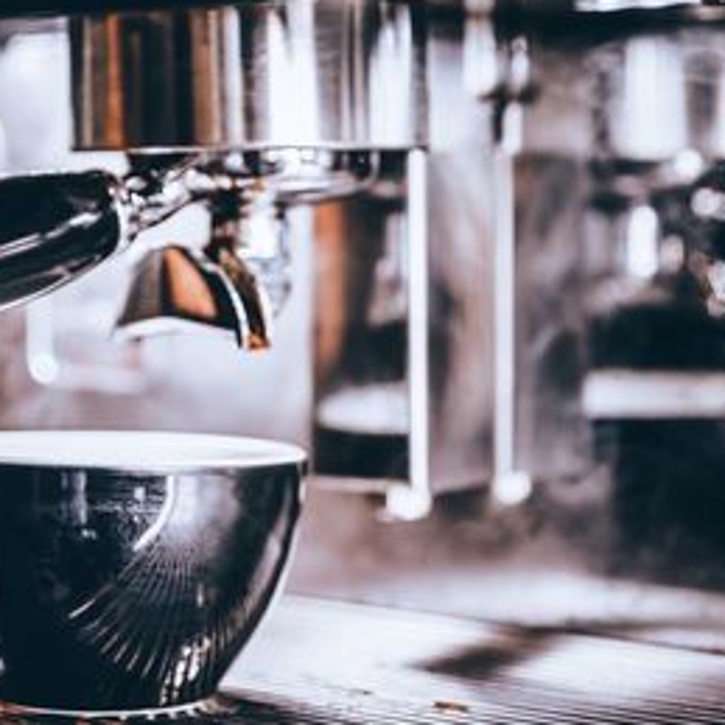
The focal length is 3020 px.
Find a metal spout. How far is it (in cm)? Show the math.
Pixel: (197, 298)
Endpoints: (130, 286), (270, 306)
Apparent size = √((270 − 130)² + (306 − 286)²) = 141 px
Real size ≈ 3.4 cm
Depth = focal length × real size ÷ apparent size = 3020 × 3.4 ÷ 141 = 72.8 cm
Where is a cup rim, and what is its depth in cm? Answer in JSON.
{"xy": [99, 449], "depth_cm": 76.3}
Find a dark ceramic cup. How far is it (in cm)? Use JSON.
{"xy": [82, 561], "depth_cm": 68.3}
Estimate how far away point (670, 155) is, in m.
0.79
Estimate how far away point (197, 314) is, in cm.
73.8
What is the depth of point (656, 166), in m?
0.79
